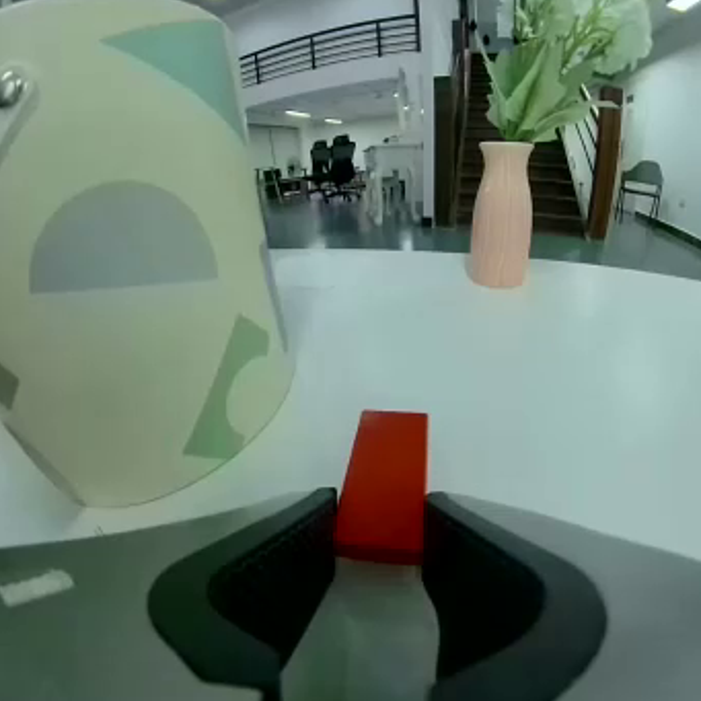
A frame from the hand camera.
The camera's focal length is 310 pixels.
| the red block near (387, 465) span across (cm) | 3.0 |
| depth of the red block near (387, 465) (cm) | 11.3 |
